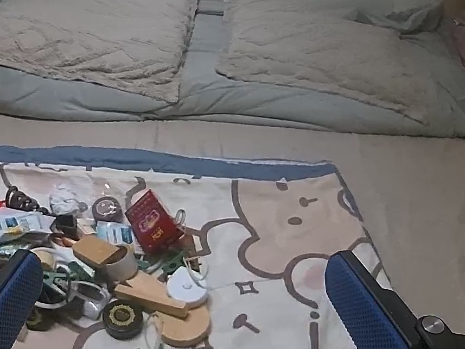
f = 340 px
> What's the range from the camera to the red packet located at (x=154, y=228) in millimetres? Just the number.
453
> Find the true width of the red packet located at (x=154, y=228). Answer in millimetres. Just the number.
58
